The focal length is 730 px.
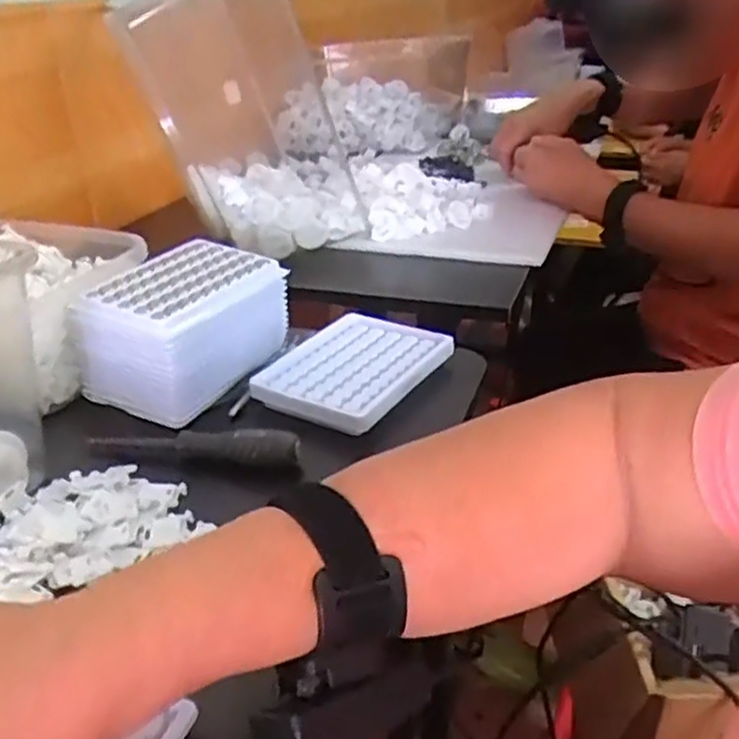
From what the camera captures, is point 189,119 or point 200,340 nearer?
point 200,340

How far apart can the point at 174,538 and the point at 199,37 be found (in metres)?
0.705

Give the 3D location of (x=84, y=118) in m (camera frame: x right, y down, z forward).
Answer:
(-0.319, -0.280, 0.820)

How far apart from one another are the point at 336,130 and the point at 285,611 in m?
0.956

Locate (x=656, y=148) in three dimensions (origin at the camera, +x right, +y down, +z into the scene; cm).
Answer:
(71.5, -55.0, 182.9)

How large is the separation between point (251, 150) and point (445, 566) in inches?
35.09

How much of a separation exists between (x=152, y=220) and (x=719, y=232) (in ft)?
2.168

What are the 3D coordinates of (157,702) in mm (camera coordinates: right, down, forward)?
(-69, 107, 237)

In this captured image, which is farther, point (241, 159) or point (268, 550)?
point (241, 159)

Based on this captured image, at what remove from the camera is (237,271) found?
1.726 feet

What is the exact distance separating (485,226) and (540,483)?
0.584m

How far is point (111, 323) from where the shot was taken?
0.484 meters

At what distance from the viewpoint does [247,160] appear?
1.089 metres

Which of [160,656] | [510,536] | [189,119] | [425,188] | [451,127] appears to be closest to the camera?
[160,656]

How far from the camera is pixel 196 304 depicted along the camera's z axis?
48.1 cm

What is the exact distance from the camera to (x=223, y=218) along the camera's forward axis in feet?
2.300

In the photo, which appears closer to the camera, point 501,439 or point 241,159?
point 501,439

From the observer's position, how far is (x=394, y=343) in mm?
560

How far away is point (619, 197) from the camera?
83.7 centimetres

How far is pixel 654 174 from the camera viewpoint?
64.82 inches

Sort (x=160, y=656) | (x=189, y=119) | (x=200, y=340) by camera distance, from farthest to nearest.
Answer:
(x=189, y=119)
(x=200, y=340)
(x=160, y=656)

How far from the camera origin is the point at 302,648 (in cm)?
26.4

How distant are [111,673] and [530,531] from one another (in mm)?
163
